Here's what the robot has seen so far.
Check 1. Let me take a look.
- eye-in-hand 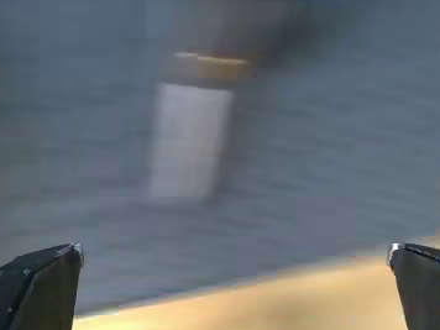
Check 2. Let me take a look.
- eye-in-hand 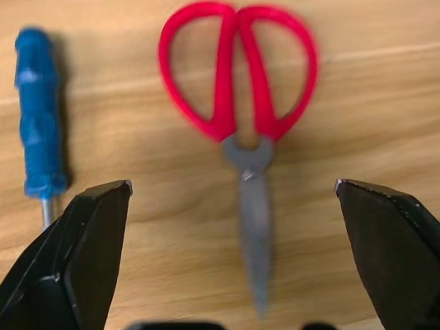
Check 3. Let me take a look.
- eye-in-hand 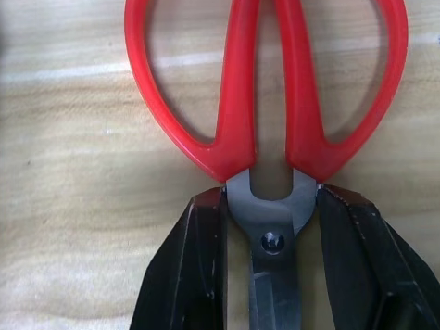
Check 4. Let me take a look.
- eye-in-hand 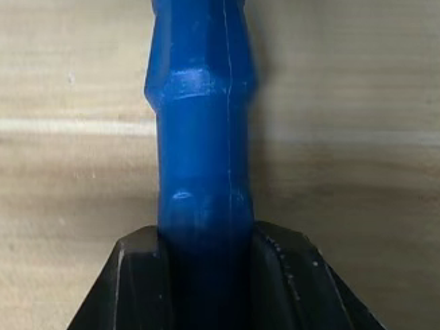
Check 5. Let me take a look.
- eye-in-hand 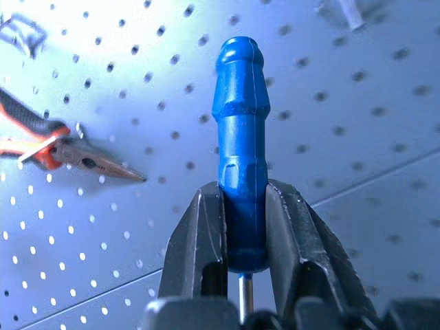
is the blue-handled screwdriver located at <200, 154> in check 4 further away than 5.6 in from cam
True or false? False.
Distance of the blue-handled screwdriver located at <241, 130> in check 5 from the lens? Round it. Maybe 4 in.
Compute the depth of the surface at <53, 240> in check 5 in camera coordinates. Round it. I'd say 9 in.
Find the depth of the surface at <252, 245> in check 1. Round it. Close to 13 in.
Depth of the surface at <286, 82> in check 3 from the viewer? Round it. That's 4 in.
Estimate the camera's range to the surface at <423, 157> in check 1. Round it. About 12 in from the camera.
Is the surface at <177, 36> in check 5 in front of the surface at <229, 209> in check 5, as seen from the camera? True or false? False.
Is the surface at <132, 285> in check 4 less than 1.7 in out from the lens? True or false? False.
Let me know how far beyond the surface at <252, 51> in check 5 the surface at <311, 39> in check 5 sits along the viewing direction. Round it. Depth difference is 3 in.
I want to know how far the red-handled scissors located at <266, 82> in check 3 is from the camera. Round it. 4 in, roughly.
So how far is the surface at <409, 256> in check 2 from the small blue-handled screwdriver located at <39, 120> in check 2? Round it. Best guess: 6 in.
